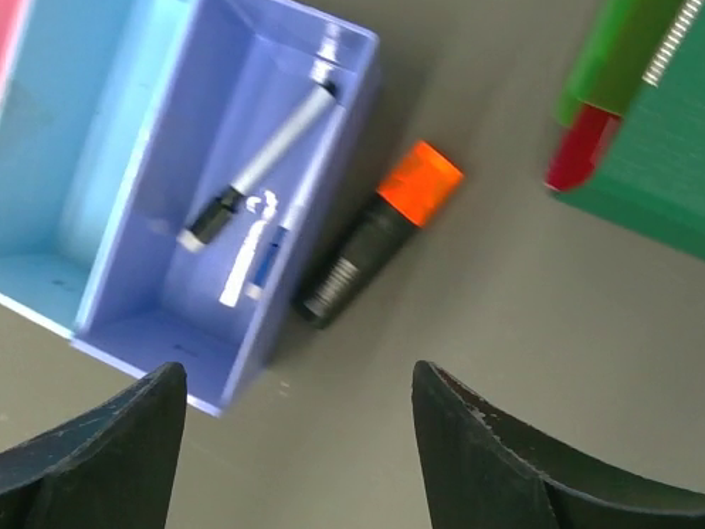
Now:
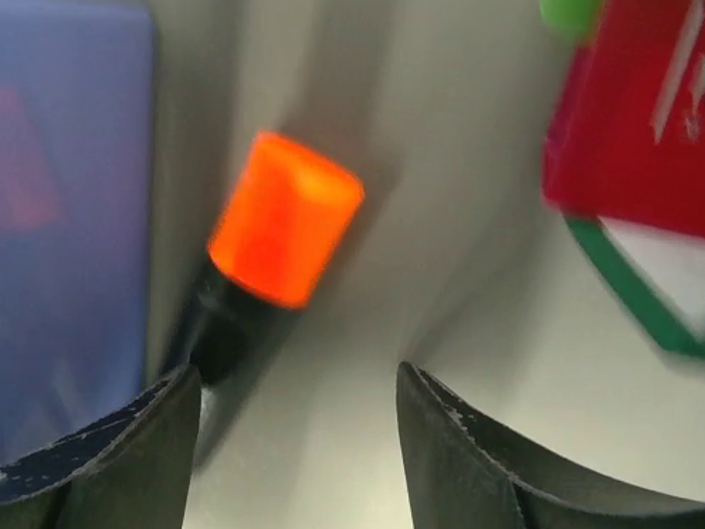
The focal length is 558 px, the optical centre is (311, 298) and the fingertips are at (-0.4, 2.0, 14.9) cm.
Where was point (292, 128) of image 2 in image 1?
[435, 142]
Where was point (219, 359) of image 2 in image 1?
[366, 249]
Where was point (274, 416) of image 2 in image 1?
[378, 301]
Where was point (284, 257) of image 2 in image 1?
[419, 197]
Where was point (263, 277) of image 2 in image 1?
[405, 206]
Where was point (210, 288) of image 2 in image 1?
[375, 208]
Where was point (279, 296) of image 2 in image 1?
[411, 218]
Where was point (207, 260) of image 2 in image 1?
[376, 195]
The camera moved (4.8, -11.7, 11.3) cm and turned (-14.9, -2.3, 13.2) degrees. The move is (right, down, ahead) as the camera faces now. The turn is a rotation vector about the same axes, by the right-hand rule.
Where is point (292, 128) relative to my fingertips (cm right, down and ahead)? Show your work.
Same point in image 1: (435, 142)
Lens distortion: small
With the camera's turn undone = (435, 142) rotated by (14.9, 2.3, -13.2) degrees = (413, -64)
Parallax in y = -64 - 128 = -192 px
Pixels from centre = -64 - 298 = -362 px
Depth = (focal length · move down - pixels from centre · move ahead) / parallax = (558 · (-11.7) - (-362) · 11.3) / (-192) = (-6528.6 - (-4090.6)) / (-192) = -2438 / (-192) = 12.7 cm
Right of the camera = (x - centre x) · depth / focal length = (292 - 311) · 12.7 / 558 = -0.4 cm
Down from the camera = (y - centre y) · depth / focal length = (128 - 298) · 12.7 / 558 = -3.9 cm
Offset = (right, down, depth) - fingertips = (-0.4, -3.9, 12.7) - (-0.4, 2.0, 14.9) = (0.0, -5.9, -2.2) cm
Would closing now pinch that exact spot? no
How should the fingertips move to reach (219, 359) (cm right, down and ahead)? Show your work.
Same point in image 1: (366, 249)
Lens distortion: small
With the camera's turn undone = (366, 249) rotated by (14.9, 2.3, -13.2) degrees = (362, 81)
Parallax in y = 81 - 359 = -278 px
Pixels from centre = 81 - 298 = -217 px
Depth = (focal length · move down - pixels from centre · move ahead) / parallax = (558 · (-11.7) - (-217) · 11.3) / (-278) = (-6528.6 - (-2452.1)) / (-278) = -4076.5 / (-278) = 14.7 cm
Right of the camera = (x - centre x) · depth / focal length = (219 - 311) · 14.7 / 558 = -2.4 cm
Down from the camera = (y - centre y) · depth / focal length = (359 - 298) · 14.7 / 558 = 1.6 cm
Offset = (right, down, depth) - fingertips = (-2.4, 1.6, 14.7) - (-0.4, 2.0, 14.9) = (-2.0, -0.4, -0.2) cm
Would closing now pinch that exact spot? maybe
